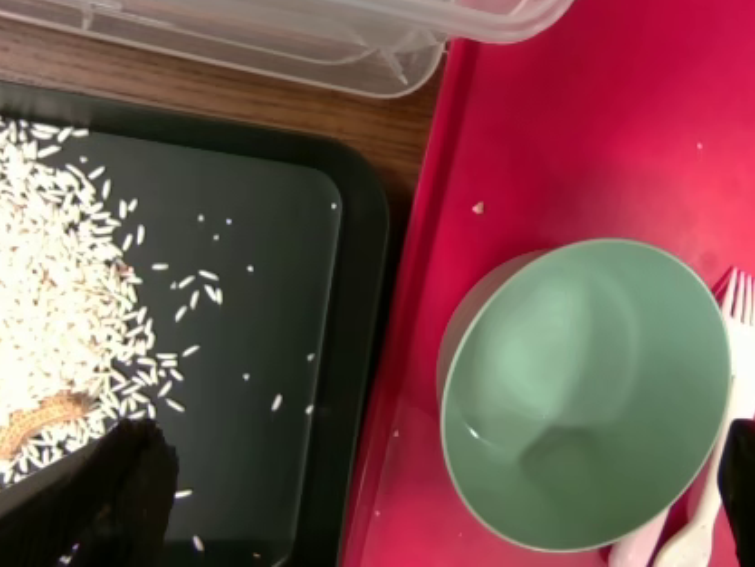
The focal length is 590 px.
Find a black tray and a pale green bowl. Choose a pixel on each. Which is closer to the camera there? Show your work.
Black tray: pixel (288, 183), depth ≈ 21.3 cm
Pale green bowl: pixel (585, 377), depth ≈ 26.3 cm
Compare the depths: 21.3 < 26.3
Closer to the camera: black tray
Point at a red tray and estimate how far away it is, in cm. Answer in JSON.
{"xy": [746, 120], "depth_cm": 26.9}
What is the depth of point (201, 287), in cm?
21.0
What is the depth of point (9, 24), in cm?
18.3
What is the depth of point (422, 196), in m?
0.22
